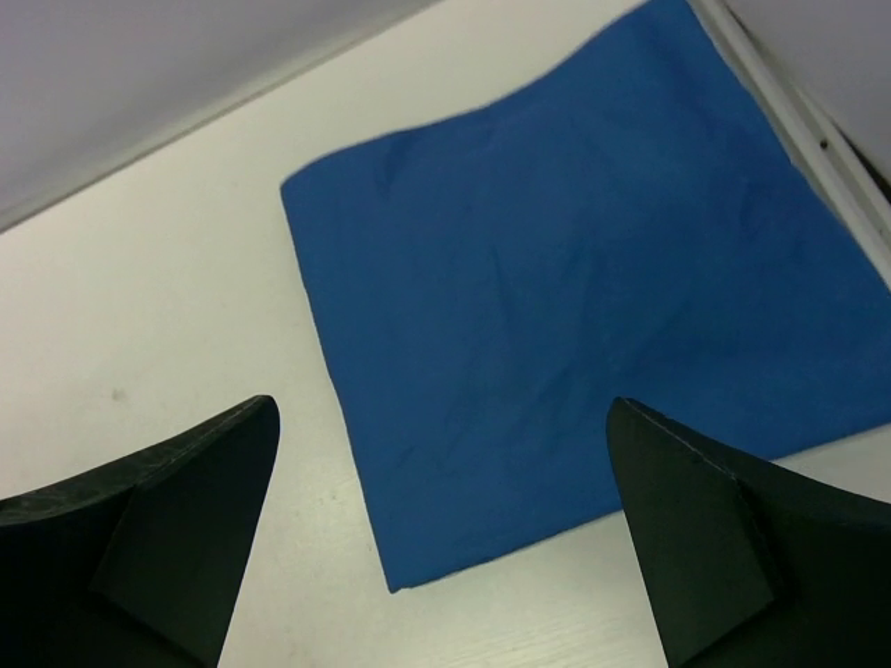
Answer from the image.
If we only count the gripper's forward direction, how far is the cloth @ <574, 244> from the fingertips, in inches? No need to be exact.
9
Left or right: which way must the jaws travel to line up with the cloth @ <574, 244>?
right
